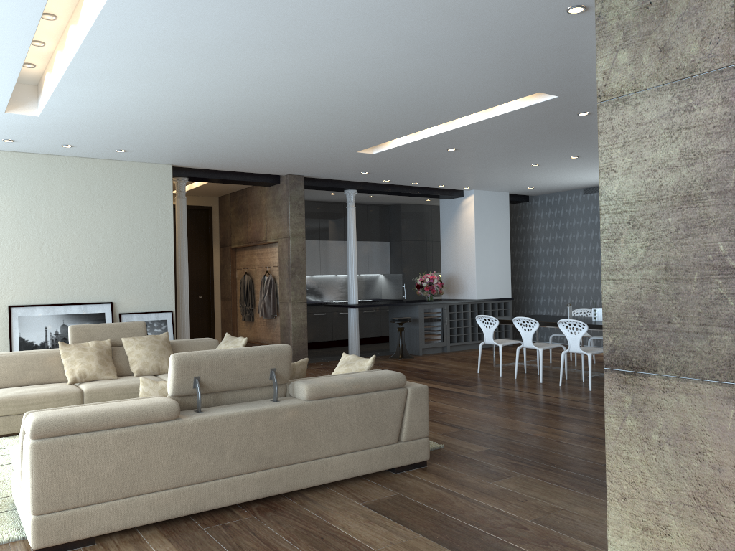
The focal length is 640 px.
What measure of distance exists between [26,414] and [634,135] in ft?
10.6

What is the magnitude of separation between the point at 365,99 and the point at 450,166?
3765 millimetres

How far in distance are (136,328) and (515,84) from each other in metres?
4.68

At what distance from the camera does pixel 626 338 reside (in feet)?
7.63

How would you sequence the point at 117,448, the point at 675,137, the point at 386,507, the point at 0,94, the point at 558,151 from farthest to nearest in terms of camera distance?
the point at 558,151
the point at 0,94
the point at 386,507
the point at 117,448
the point at 675,137

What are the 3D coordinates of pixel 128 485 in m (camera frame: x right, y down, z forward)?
(-1.28, 1.12, 3.41)

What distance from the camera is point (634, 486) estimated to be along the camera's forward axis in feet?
7.57

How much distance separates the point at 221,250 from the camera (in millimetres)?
12091

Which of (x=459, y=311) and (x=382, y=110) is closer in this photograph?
(x=382, y=110)

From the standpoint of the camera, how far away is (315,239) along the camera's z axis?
515 inches

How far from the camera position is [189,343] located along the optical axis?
7272 millimetres

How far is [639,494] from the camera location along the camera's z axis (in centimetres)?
229

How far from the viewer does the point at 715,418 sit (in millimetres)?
2059

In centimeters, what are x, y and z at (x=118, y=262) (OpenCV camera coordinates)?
(-327, -17, 833)

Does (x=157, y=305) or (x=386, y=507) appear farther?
(x=157, y=305)

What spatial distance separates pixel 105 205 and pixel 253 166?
205 centimetres

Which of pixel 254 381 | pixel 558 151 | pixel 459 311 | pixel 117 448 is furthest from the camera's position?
pixel 459 311

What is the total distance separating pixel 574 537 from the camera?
10.8ft

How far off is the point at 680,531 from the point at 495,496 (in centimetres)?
186

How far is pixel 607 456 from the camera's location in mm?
2396

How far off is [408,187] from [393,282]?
315cm

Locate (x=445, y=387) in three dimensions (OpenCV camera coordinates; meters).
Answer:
(0.96, 1.39, 7.85)

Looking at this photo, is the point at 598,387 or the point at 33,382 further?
the point at 598,387
